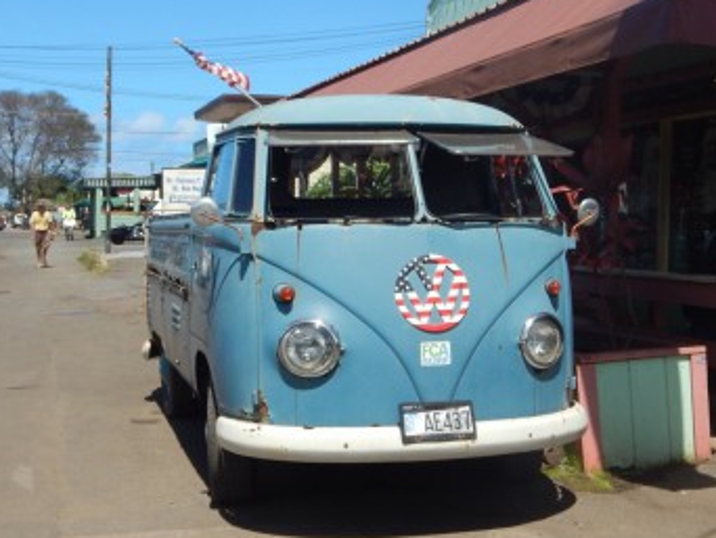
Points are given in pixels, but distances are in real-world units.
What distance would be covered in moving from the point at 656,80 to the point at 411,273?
7711 mm

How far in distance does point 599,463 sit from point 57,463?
370 cm

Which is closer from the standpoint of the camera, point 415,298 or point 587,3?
point 415,298

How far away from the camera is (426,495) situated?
699 centimetres

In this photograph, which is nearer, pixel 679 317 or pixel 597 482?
pixel 597 482

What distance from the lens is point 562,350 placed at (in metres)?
6.16

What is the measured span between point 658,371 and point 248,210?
2959 mm

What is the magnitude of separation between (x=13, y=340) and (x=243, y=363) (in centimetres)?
1034

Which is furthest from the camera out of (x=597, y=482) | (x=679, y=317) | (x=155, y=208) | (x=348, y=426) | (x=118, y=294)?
(x=118, y=294)

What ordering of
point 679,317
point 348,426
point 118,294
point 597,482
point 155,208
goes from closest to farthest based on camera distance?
point 348,426
point 597,482
point 155,208
point 679,317
point 118,294

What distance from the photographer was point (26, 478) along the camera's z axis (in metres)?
7.63

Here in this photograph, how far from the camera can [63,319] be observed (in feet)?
59.7

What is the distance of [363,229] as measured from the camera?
6.00 m

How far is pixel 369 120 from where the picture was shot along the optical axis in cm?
653

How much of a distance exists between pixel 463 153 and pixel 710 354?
2.89m

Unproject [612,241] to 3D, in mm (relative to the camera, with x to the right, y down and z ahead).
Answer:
(1871, -201, 8506)

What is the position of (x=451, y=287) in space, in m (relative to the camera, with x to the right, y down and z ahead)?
(0.48, 0.10, 5.98)

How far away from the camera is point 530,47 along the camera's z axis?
831cm

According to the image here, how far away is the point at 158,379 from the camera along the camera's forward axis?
39.3ft

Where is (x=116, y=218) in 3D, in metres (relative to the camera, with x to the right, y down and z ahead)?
(-11.30, -2.35, 53.91)

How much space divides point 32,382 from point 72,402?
1.42m

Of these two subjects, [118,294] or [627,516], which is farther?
[118,294]

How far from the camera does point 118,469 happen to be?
25.8 ft
